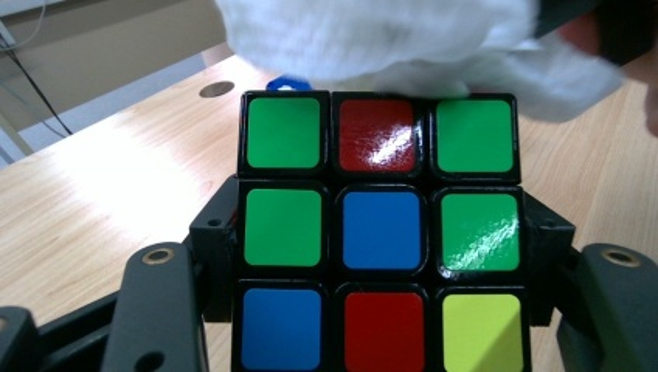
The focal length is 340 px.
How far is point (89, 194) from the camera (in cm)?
31.6
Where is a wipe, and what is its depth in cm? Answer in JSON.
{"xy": [419, 48], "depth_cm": 6.7}
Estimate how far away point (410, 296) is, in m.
0.071
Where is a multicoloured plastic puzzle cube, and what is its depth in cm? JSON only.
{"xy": [380, 262], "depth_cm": 7.2}
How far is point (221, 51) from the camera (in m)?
2.012
